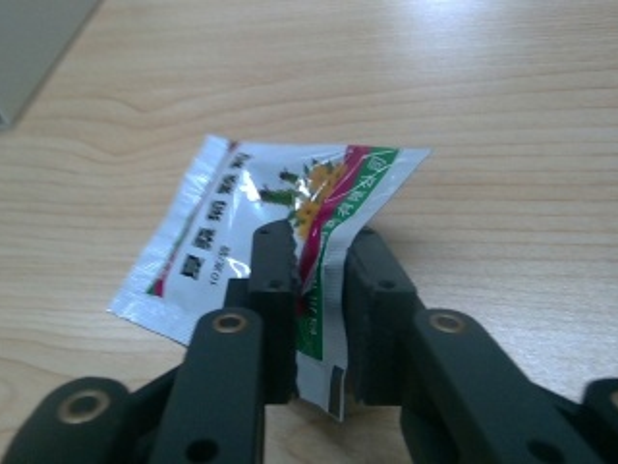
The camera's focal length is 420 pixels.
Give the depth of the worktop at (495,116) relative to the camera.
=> around 15.1 cm
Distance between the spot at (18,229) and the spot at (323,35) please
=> around 15.2 cm
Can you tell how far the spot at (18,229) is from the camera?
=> around 15.5 cm
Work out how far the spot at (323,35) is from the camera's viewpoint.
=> around 18.9 cm
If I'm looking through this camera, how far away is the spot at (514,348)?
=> around 11.2 cm
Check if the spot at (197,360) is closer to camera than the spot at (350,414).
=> yes
